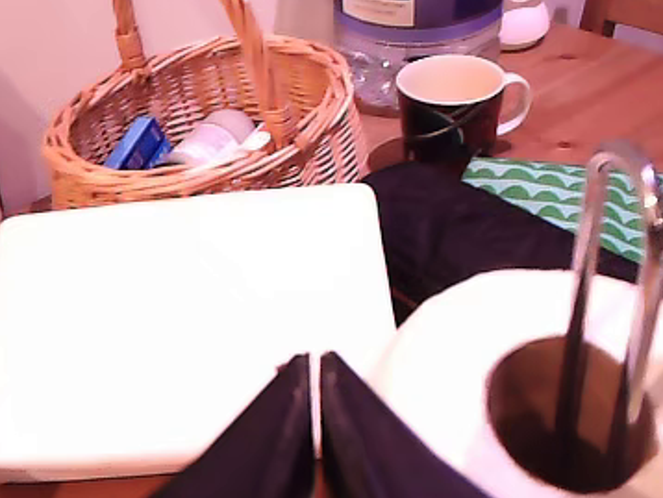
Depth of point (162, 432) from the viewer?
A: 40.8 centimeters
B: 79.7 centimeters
A: 40.8 centimeters
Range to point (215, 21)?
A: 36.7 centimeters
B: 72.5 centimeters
B: 72.5 centimeters
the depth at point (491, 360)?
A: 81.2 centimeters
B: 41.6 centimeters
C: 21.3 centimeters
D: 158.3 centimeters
C: 21.3 centimeters
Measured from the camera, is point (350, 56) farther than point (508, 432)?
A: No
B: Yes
B: Yes
